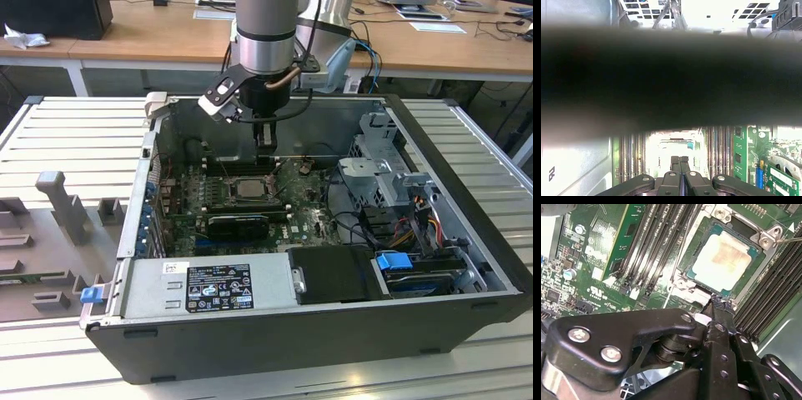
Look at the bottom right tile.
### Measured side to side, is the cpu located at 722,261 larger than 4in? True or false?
false

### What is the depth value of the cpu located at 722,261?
around 0.198m

